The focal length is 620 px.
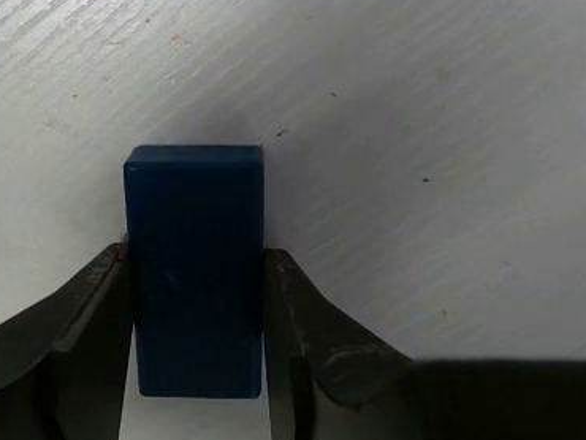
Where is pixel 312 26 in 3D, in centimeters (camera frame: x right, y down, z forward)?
(0.4, -4.1, 13.2)

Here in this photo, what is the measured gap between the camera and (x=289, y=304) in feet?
0.35

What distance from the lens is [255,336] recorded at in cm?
14.4

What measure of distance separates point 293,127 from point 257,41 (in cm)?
2.1

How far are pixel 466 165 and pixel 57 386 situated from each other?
10.3 cm

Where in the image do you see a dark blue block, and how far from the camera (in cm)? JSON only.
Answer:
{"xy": [194, 288], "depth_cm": 13.8}

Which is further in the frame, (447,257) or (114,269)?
(447,257)

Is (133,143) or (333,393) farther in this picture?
(133,143)

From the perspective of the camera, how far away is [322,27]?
13.2cm

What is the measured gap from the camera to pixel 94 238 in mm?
147

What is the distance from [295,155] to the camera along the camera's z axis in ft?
0.47

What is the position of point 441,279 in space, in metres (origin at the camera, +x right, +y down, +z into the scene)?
(0.036, 0.014, 0.157)

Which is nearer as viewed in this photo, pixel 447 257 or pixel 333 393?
pixel 333 393

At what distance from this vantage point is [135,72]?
0.13m

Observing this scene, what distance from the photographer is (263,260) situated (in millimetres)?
139

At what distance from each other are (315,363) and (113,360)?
0.05m

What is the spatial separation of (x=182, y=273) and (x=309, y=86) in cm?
5.0

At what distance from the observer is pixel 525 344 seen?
166 millimetres
